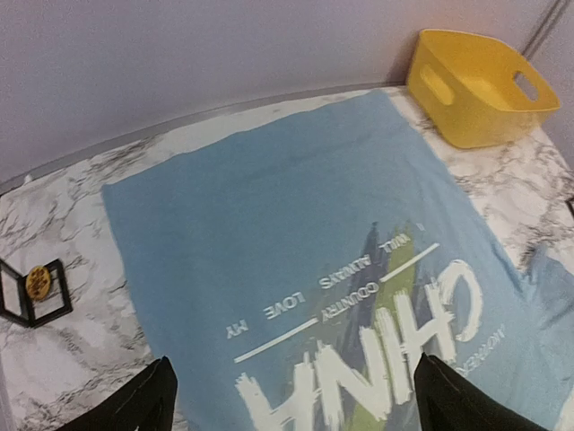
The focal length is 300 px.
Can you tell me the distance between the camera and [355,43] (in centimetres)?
42.1

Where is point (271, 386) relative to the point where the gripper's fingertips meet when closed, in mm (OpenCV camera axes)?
(-23, 116, 186)

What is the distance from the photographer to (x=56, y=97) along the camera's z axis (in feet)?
0.978

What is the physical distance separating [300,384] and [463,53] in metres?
0.644

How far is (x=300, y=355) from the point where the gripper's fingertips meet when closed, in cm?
22.1

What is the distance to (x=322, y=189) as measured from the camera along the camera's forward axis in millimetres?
385

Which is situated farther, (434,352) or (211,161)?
(211,161)

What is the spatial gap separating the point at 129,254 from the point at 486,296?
45.9 centimetres

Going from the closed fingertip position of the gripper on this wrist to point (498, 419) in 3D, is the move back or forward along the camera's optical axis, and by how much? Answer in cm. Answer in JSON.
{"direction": "back", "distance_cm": 4.4}

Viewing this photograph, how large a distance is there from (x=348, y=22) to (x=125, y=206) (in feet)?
1.336

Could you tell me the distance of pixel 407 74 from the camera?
519mm

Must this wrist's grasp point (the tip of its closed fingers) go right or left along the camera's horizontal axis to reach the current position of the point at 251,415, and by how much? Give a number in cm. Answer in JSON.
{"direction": "left", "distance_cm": 4.3}

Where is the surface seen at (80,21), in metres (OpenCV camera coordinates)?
(-0.242, -0.228, 0.233)

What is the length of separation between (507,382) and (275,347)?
31.3 centimetres

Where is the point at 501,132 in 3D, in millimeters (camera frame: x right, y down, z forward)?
(356, -151, 416)

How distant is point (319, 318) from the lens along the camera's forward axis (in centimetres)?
31.6

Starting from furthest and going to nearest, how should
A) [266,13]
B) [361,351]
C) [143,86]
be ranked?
[143,86], [266,13], [361,351]

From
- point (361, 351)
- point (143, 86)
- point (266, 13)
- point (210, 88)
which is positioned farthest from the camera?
point (210, 88)

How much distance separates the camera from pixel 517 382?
0.292 meters

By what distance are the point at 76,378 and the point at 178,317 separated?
0.153m

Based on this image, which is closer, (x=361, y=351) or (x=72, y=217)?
(x=361, y=351)

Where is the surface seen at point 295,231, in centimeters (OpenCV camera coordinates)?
(0.3, 1.1, 35.7)

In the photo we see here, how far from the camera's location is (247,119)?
1.406ft

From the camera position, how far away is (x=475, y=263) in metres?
0.361

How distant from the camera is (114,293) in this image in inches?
11.91

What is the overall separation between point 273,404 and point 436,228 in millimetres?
298
